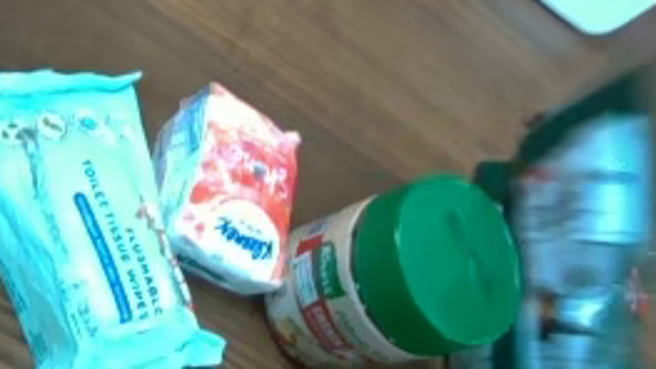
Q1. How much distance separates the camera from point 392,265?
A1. approximately 290 millimetres

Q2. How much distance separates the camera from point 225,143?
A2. approximately 319 millimetres

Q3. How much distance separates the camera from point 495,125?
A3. approximately 494 millimetres

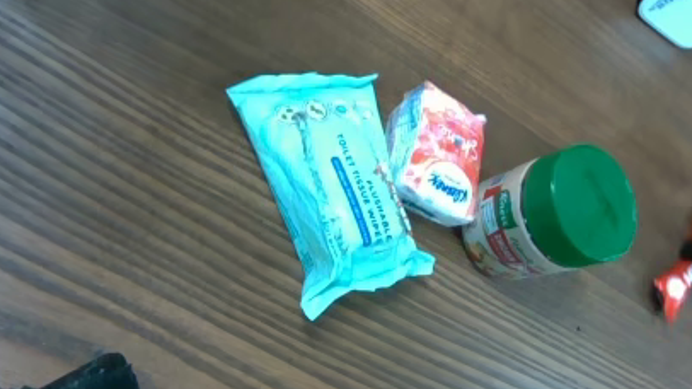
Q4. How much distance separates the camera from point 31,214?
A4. approximately 258 millimetres

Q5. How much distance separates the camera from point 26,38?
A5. approximately 274 millimetres

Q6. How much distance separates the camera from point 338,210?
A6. approximately 274 millimetres

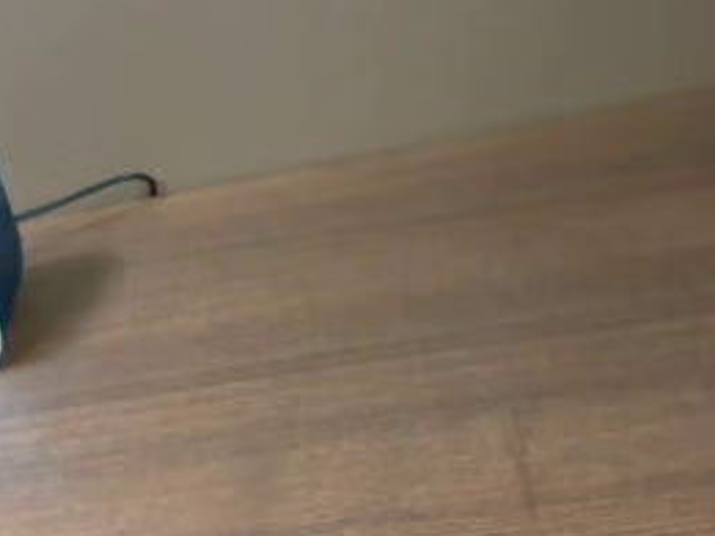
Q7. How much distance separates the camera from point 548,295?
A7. approximately 443 millimetres

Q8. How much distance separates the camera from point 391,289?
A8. approximately 472 millimetres

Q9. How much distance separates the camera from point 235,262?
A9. approximately 524 millimetres

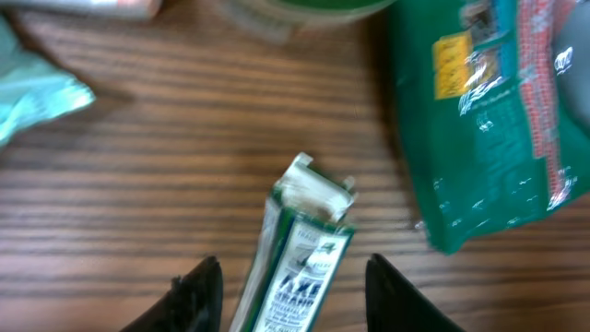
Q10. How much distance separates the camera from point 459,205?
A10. approximately 133 millimetres

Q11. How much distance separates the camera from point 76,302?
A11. approximately 141 millimetres

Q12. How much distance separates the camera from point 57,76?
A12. approximately 99 millimetres

